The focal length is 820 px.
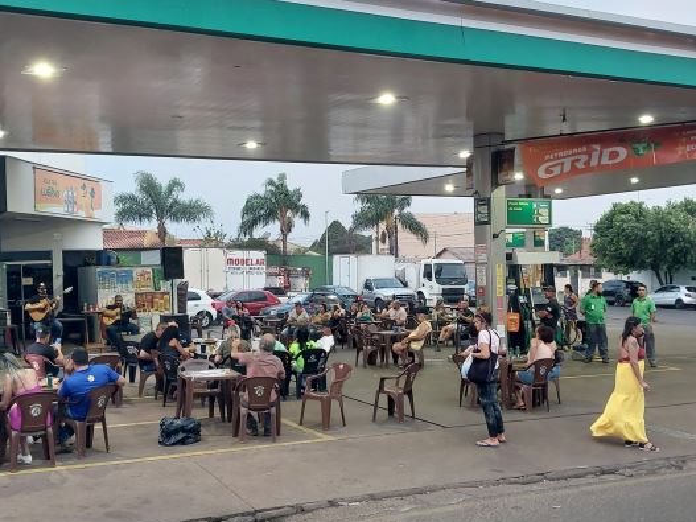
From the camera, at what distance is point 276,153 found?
21.5 meters

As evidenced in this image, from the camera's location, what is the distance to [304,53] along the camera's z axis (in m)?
11.5

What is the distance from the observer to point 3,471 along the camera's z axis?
28.8 feet

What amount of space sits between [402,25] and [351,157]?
11.7 metres

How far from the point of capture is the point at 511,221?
16788 millimetres

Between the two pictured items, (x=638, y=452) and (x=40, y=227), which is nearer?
(x=638, y=452)

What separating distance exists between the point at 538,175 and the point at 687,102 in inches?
123

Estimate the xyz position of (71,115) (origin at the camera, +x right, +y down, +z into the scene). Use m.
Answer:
(-5.36, -2.82, 15.95)

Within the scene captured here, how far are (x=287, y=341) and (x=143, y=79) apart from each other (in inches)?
214

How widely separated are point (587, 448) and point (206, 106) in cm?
927

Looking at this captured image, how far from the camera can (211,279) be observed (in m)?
38.4

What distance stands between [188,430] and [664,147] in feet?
34.5

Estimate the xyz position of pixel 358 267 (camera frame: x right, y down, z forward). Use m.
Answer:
(0.56, 0.35, 43.22)

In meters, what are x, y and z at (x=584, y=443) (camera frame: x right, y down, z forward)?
(2.96, 2.28, 10.23)

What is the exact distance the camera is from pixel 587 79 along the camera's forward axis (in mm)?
13451

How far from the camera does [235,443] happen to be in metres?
10.2

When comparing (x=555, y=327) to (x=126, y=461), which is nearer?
(x=126, y=461)

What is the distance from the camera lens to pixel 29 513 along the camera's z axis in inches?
289

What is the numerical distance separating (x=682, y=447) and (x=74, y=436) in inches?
290

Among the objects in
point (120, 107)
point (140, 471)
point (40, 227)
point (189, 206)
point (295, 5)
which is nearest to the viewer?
point (140, 471)

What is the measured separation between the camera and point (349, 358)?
19570 millimetres

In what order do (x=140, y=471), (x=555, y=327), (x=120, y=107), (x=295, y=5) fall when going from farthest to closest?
(x=555, y=327) > (x=120, y=107) > (x=295, y=5) > (x=140, y=471)
